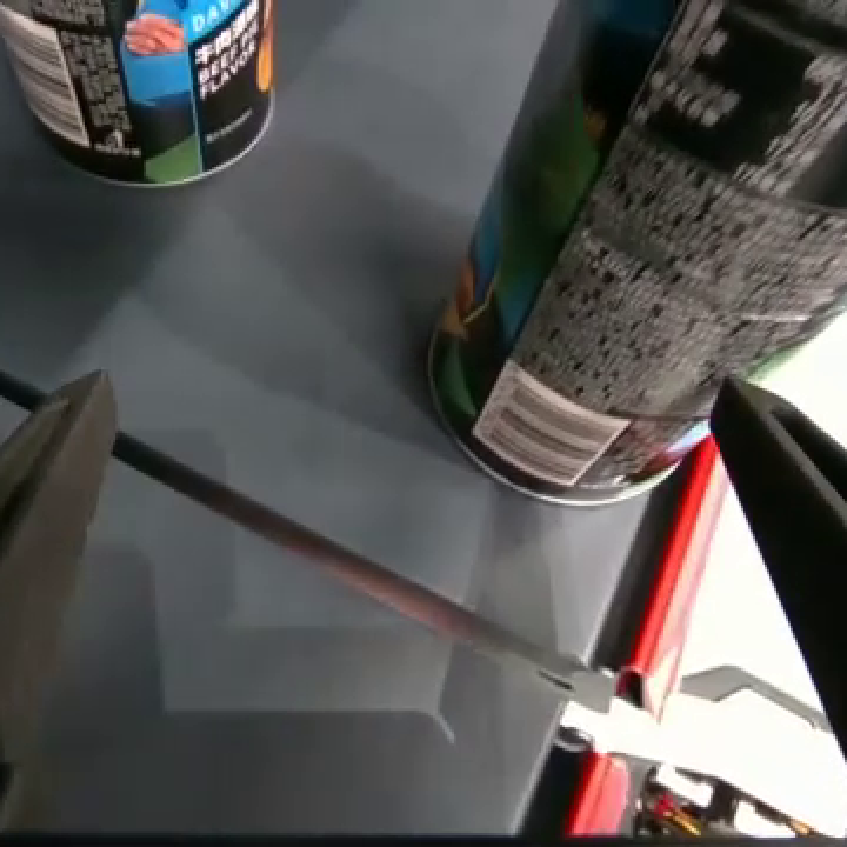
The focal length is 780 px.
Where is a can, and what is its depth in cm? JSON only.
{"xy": [144, 71], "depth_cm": 17.7}
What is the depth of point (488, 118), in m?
0.227
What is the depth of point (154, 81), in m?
0.180
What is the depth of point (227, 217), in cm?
20.6
